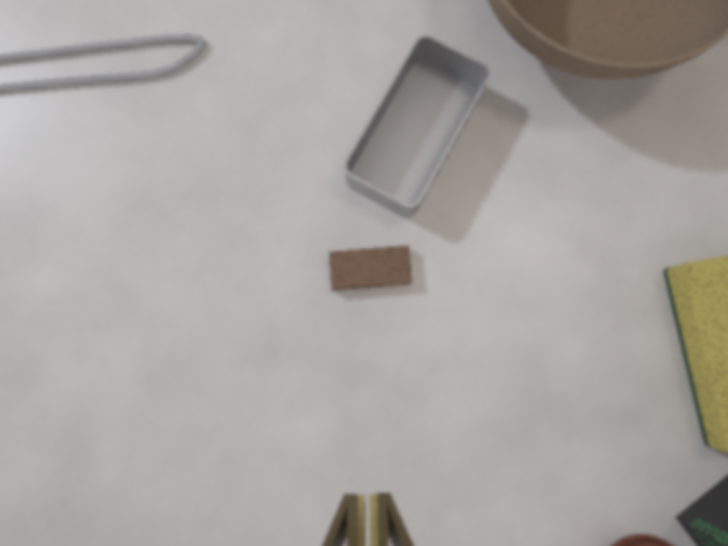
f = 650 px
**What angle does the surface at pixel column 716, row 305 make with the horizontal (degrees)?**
0°

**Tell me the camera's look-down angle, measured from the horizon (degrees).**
84°

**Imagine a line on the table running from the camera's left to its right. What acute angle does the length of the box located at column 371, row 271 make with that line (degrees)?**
5°

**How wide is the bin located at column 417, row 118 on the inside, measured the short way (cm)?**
4.9 cm

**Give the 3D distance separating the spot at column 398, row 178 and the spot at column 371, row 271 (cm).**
6.6 cm

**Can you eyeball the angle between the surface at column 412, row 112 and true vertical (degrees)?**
90°

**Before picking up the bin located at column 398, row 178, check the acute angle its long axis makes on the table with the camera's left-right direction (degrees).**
61°

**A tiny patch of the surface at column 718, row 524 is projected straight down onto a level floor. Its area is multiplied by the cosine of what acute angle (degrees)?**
90°

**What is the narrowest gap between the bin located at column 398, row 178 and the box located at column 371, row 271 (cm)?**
1.9 cm

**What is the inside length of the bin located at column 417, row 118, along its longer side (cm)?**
10.1 cm

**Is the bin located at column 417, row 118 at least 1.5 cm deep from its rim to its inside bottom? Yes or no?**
Yes

